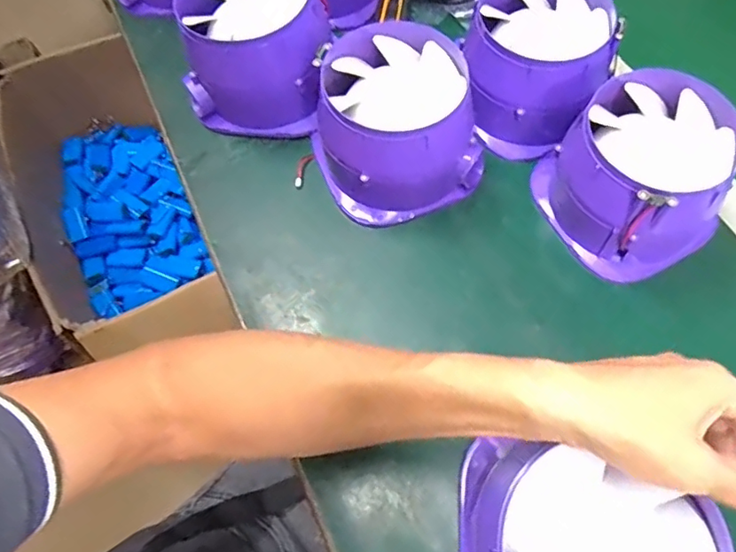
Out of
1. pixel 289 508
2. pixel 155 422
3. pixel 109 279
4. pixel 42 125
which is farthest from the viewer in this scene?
pixel 42 125

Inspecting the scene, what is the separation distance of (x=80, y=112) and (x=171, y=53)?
2.220ft

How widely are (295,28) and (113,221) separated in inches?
27.38

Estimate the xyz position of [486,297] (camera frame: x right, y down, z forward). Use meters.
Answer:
(0.095, 0.017, 0.441)

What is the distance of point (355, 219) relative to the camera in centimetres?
47.1

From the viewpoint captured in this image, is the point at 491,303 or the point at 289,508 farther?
the point at 289,508

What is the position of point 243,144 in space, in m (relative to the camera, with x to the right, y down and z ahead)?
(-0.113, -0.121, 0.517)

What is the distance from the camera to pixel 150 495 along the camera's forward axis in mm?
569

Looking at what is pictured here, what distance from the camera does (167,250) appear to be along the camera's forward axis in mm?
1013

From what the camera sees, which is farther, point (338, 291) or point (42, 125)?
point (42, 125)

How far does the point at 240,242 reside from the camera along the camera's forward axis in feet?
1.544

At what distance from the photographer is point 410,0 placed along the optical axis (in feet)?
1.893

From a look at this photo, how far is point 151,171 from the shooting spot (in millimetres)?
1079

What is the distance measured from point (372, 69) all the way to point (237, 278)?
0.201 meters

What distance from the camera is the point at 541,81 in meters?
0.429

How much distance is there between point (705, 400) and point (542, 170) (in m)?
0.274

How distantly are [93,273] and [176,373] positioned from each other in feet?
2.656

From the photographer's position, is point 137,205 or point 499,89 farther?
point 137,205

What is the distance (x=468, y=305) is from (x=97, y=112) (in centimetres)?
101.7

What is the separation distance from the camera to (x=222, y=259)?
46.6 centimetres

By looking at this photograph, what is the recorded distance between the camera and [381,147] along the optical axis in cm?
40.5

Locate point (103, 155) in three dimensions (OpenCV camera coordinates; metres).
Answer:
(-0.506, -0.234, 1.114)

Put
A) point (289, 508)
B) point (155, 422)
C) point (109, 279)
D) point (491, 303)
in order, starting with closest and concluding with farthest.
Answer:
point (155, 422) < point (491, 303) < point (289, 508) < point (109, 279)
